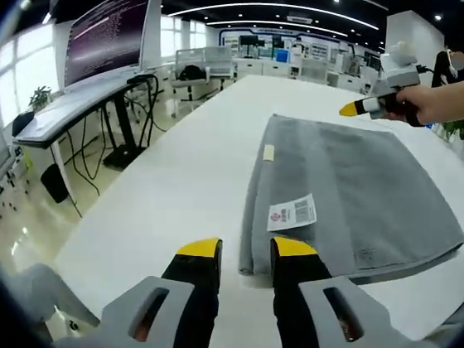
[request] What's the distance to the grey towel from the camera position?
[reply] About 6.5 in
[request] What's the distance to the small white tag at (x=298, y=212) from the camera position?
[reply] About 6.3 in
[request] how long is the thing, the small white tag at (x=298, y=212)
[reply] About 1.9 in
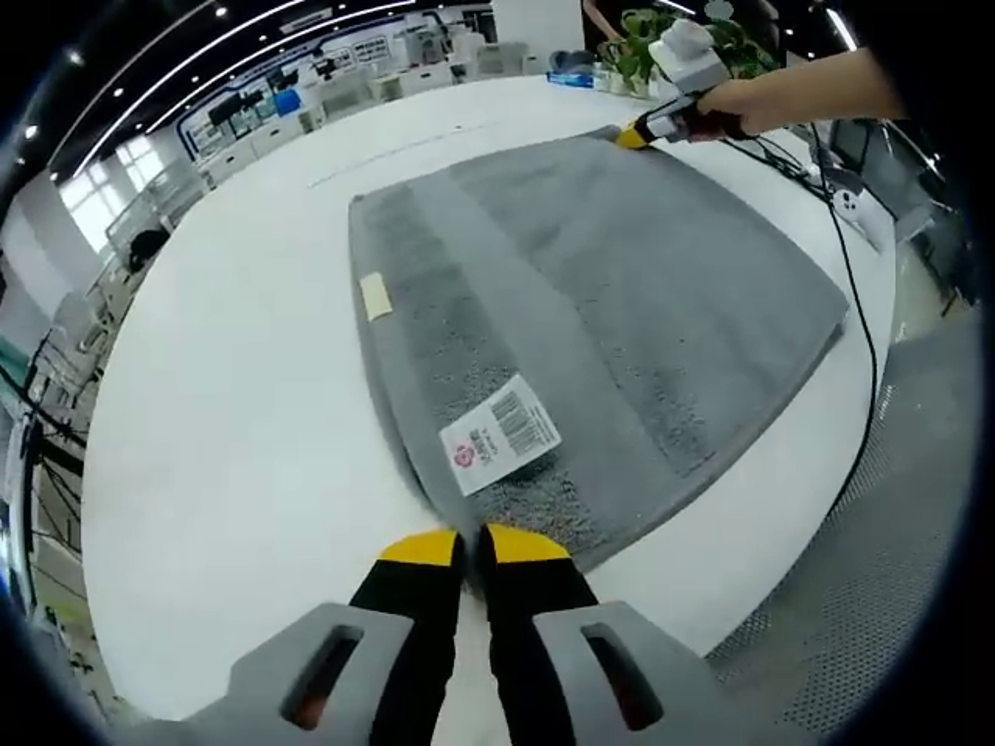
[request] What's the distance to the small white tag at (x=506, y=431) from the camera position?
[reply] About 5.3 in
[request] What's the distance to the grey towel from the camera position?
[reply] About 7.4 in
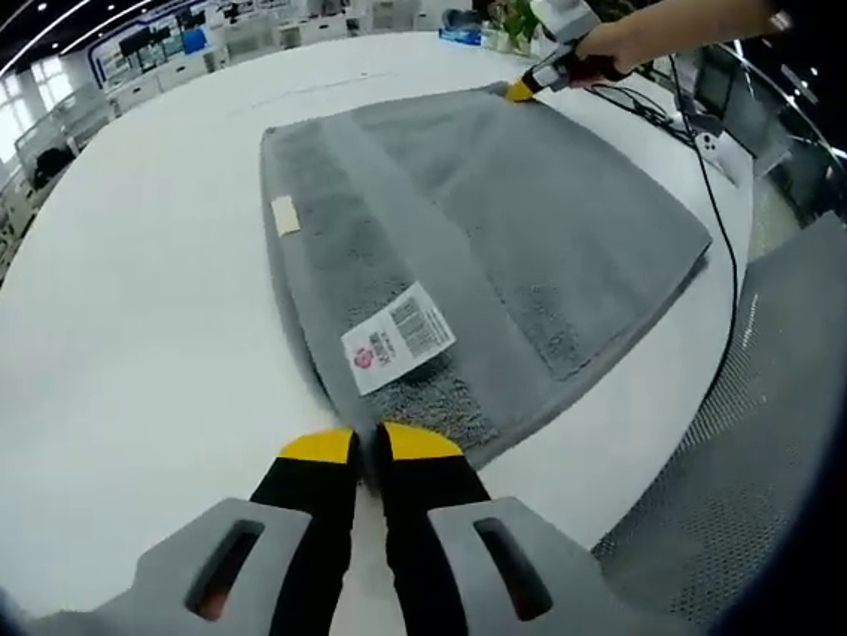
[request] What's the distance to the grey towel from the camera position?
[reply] About 6.9 in
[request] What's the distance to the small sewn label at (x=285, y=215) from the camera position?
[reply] About 8.1 in
